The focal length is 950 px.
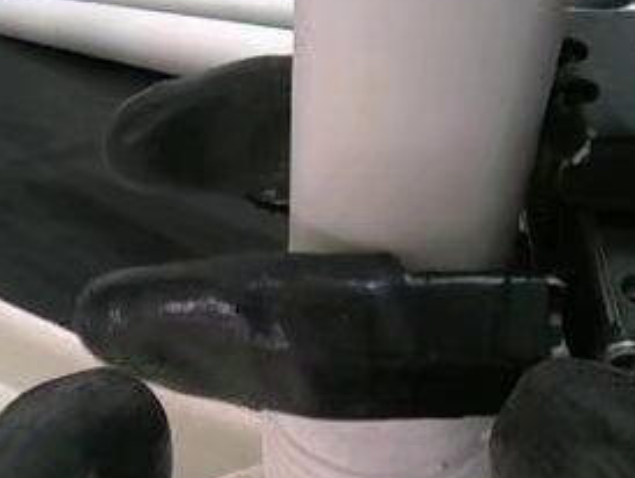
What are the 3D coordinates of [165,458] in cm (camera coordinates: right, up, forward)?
(-1.6, -2.3, 9.5)

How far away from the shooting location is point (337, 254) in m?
0.133

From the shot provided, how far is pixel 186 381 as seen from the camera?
137 mm

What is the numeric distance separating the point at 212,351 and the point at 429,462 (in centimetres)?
5.4

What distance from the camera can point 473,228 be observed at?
0.462 ft

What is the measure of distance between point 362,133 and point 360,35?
0.044 ft

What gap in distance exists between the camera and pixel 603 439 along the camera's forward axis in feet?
0.257

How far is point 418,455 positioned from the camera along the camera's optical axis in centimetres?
16.5

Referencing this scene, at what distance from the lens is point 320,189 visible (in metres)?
0.144

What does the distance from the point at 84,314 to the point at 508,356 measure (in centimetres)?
6.2

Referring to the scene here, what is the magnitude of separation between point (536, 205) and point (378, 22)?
0.136 feet

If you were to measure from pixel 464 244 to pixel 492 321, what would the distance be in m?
0.017

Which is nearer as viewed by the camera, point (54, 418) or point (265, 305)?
point (54, 418)

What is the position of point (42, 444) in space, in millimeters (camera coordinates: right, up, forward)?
(-23, -17, 75)

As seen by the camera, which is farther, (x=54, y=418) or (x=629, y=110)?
(x=629, y=110)

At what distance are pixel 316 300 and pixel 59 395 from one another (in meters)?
0.047

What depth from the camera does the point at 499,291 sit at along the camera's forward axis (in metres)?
0.128

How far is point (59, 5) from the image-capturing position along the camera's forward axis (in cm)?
56.3

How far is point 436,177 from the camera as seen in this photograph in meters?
0.136

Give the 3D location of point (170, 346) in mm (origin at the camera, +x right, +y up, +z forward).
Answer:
(-21, -16, 135)
